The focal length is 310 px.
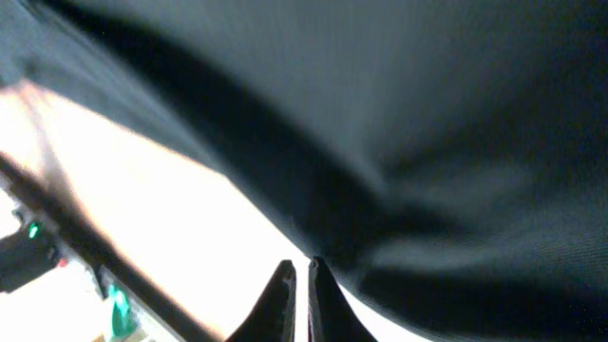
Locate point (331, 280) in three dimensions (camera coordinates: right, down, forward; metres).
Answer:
(0.007, 0.028, 0.077)

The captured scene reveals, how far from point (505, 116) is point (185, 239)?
0.705 feet

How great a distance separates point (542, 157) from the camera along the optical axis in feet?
0.24

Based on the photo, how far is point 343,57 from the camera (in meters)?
0.09

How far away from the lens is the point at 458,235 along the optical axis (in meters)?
0.09

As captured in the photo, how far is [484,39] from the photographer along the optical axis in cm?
6.9

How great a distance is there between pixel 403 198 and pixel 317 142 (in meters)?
0.03

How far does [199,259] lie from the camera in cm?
22.9

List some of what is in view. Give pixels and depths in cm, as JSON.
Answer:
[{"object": "blurred dark cloth", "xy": [428, 113], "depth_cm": 8.2}]

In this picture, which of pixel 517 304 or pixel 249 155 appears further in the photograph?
pixel 249 155

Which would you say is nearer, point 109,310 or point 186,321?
point 186,321

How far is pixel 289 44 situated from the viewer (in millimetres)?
96

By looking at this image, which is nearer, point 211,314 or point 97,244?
point 211,314

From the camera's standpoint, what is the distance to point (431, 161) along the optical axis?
3.43 inches

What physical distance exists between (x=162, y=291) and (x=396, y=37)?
0.995 feet

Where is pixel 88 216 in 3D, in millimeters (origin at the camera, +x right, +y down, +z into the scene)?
(-223, 49, 320)

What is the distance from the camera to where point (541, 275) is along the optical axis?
85 mm

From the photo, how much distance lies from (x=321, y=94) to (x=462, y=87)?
0.133ft
